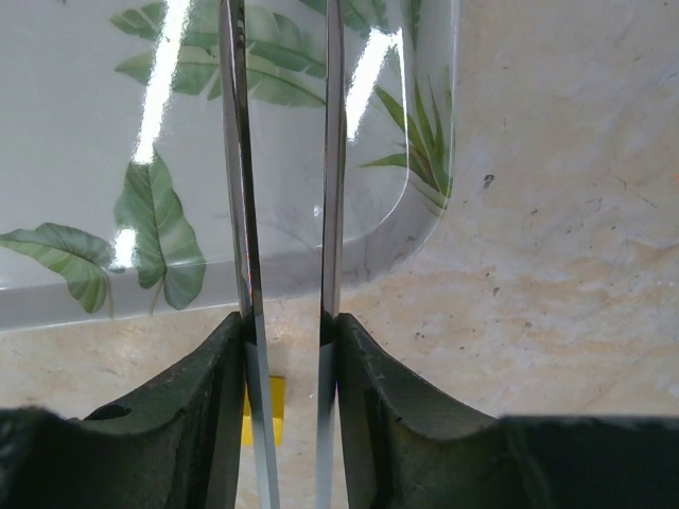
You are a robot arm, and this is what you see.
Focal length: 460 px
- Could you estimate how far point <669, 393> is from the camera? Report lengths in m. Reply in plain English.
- Somewhere near 0.262 metres.
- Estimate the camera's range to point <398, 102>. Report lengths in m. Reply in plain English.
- Around 0.157 metres.
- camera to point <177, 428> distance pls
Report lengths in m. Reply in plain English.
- The camera is 0.059 metres from point <177, 428>.
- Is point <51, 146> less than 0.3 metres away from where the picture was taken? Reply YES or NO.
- YES
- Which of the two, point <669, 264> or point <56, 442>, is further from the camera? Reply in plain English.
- Point <669, 264> is farther.
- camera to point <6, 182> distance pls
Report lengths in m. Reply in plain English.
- Approximately 0.160 metres.
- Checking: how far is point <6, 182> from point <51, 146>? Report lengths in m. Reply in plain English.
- About 0.025 metres, straight-line.
